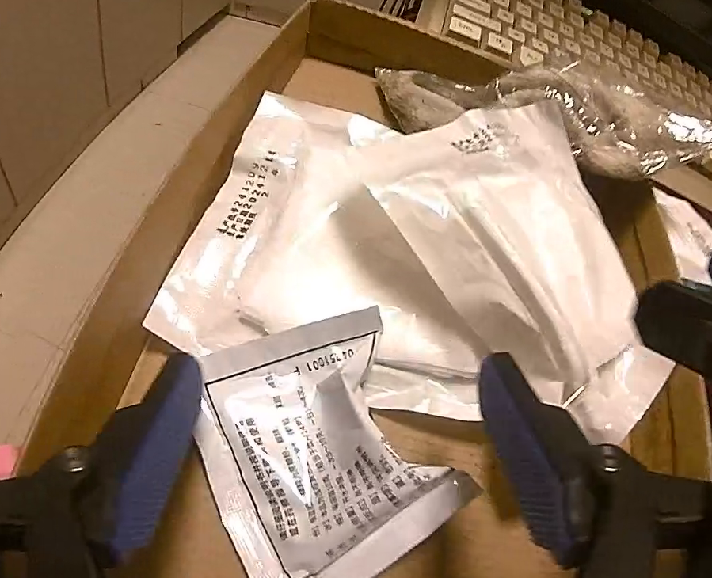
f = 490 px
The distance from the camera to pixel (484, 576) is 136 mm.
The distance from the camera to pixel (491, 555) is 140 mm.
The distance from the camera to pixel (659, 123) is 213 mm.
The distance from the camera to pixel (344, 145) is 181 mm.
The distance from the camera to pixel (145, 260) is 140 mm.
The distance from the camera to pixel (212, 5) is 1387 mm.
